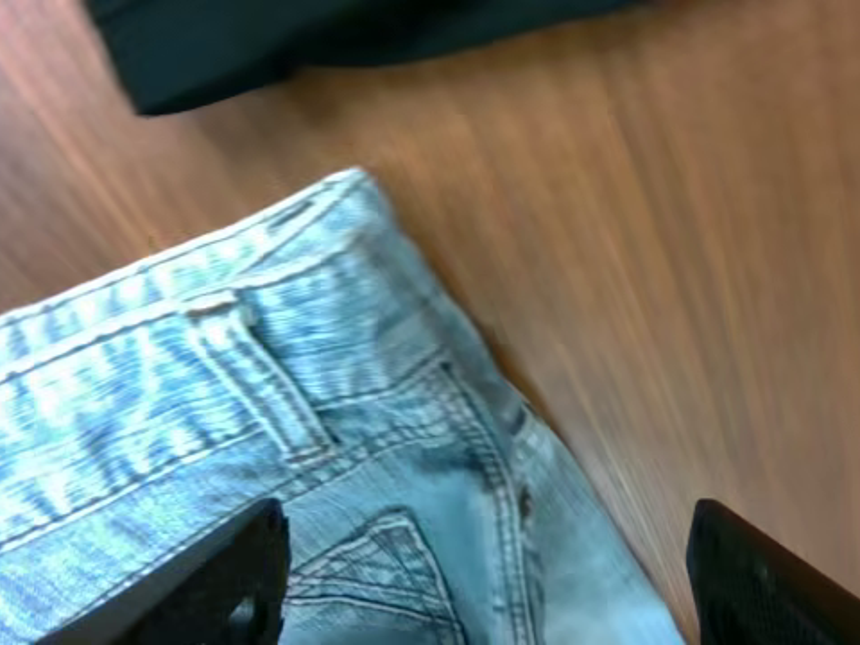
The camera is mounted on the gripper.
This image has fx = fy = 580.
How far ahead of the fingertips is the black garment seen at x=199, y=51, measured along the gripper's pointing direction? (Unit: cm) 3.7
how to center the jaws on the black garment? left or right, up or down, how much
(Unit: cm) Positive means right and up. -4.9, +7.1
